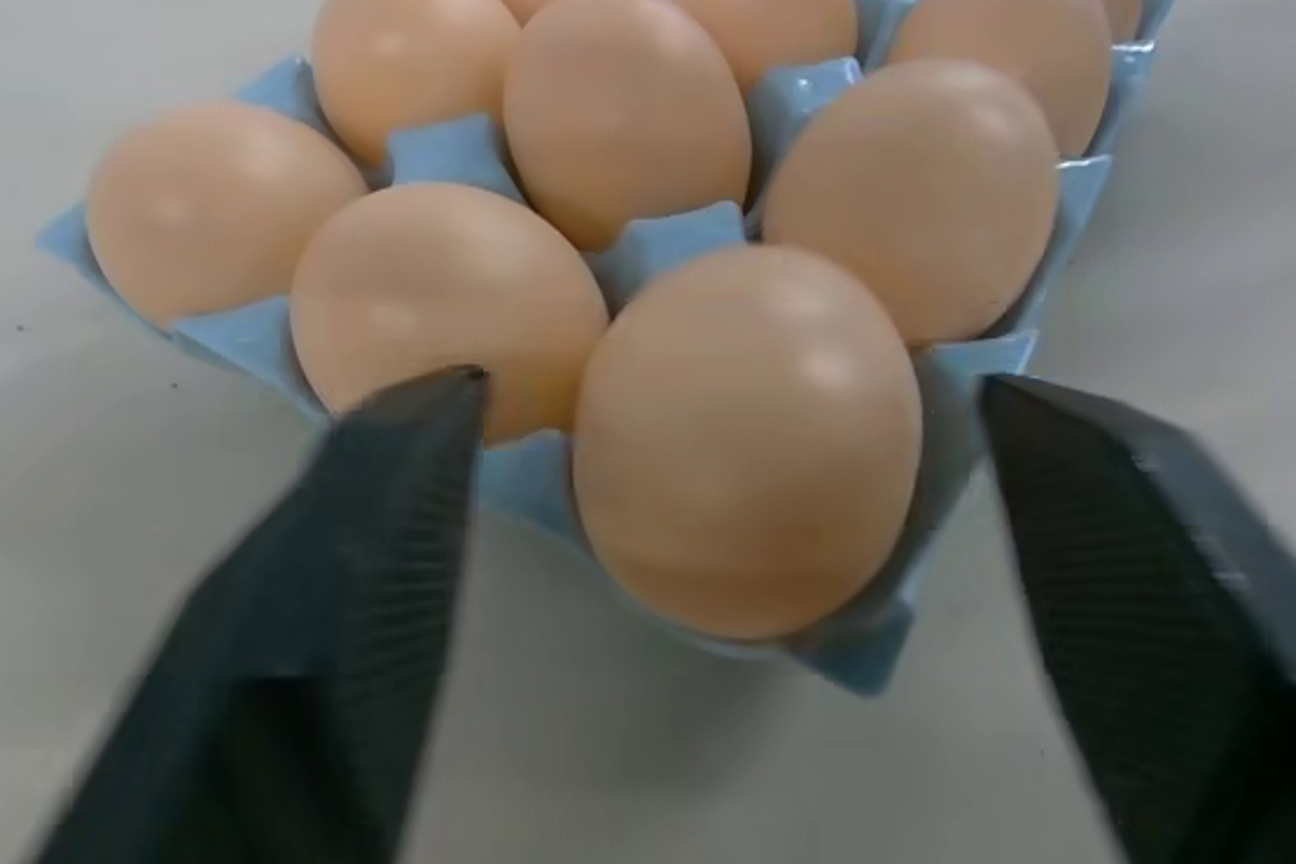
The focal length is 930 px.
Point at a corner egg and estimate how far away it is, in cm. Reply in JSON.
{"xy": [746, 440], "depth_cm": 9.2}
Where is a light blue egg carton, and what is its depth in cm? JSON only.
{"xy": [454, 155], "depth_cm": 15.7}
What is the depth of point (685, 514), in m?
0.09
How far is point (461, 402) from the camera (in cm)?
9.1
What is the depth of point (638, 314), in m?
0.10
